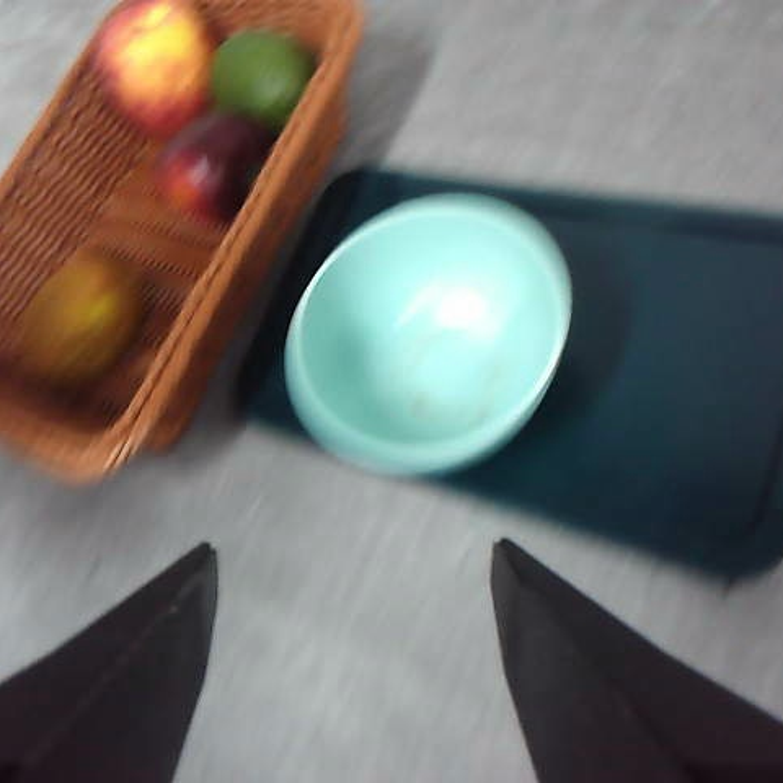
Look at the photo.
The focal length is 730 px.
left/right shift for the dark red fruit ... 7.5 centimetres to the left
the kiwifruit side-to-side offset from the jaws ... 14.9 centimetres to the left
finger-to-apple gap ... 40.3 centimetres
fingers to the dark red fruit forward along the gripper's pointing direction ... 30.7 centimetres
